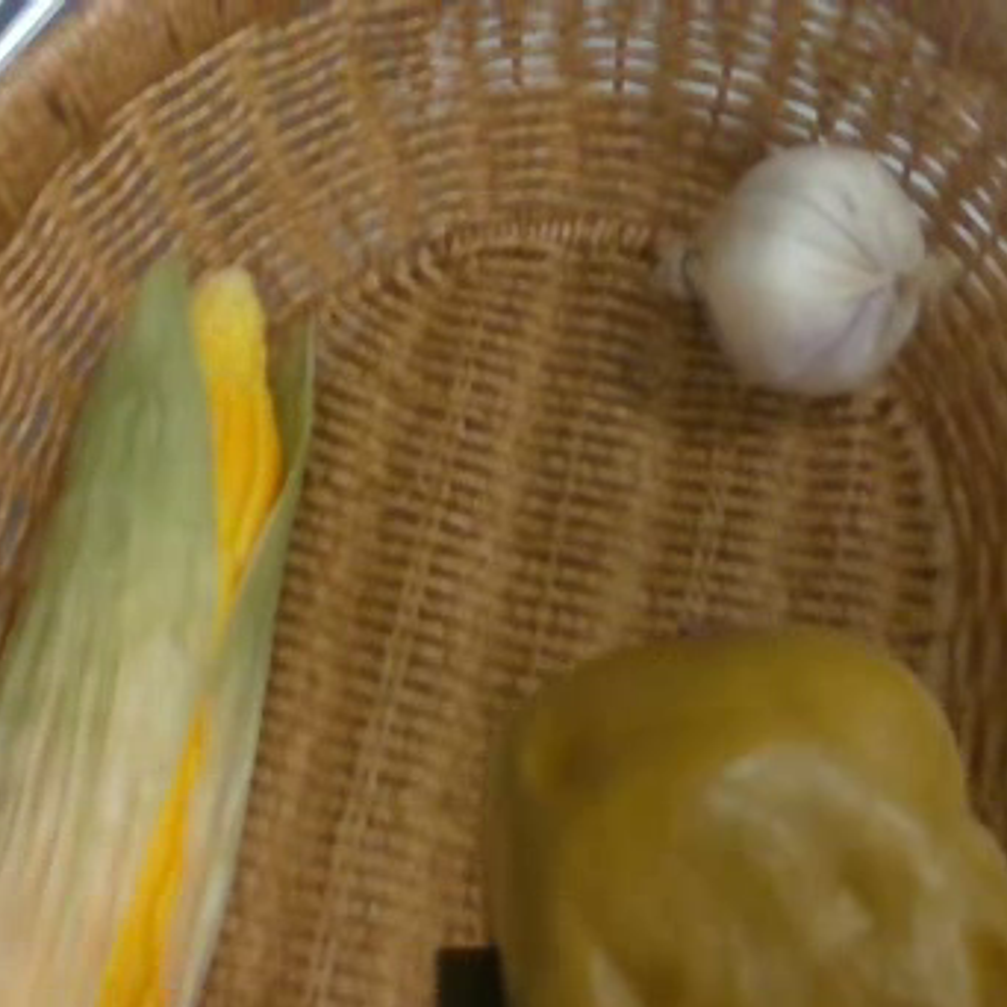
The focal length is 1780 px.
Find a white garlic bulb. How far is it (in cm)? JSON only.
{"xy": [817, 266], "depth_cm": 34.0}
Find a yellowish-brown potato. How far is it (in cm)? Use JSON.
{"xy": [764, 943], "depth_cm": 14.2}
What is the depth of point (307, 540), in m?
0.383
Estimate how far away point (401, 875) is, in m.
0.357
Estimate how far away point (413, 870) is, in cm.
35.7
